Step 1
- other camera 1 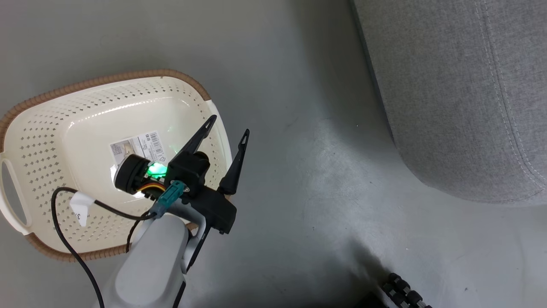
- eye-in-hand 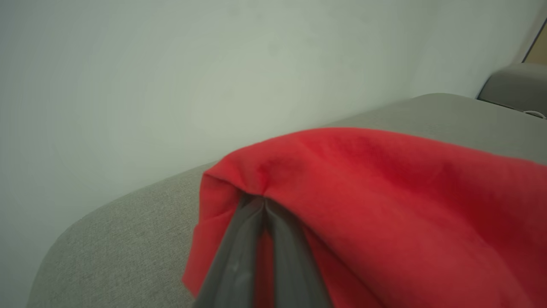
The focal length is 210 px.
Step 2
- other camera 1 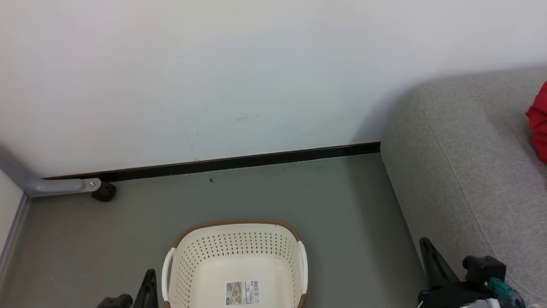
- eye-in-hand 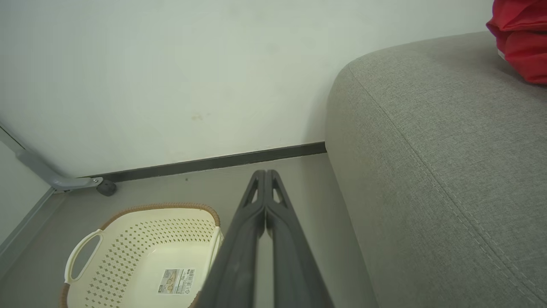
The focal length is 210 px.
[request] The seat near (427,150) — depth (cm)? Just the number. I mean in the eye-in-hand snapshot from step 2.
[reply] 21.9
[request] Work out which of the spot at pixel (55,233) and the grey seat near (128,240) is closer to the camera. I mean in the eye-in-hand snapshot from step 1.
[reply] grey seat near (128,240)
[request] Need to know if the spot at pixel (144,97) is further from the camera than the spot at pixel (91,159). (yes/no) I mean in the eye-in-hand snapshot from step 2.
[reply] No.
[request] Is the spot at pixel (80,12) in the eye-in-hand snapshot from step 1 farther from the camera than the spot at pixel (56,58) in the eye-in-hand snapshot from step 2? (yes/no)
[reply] No.
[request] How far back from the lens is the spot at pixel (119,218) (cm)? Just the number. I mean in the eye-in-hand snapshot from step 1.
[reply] 20.3
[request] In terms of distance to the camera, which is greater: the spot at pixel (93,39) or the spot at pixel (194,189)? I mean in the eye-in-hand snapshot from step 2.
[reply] spot at pixel (194,189)
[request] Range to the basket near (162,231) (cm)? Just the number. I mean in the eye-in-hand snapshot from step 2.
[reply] 53.9
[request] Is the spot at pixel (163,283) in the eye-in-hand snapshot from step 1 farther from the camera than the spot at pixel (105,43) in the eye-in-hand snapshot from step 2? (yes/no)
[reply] No.
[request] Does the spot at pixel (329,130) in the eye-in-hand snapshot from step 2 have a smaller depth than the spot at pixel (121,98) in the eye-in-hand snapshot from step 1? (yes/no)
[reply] No.
